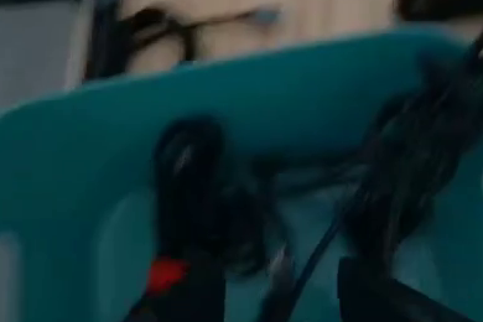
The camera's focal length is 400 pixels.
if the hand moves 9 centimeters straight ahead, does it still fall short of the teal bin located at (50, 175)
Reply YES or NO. YES
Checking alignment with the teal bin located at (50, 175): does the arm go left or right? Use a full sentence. To line up with the teal bin located at (50, 175), the gripper must shift left.
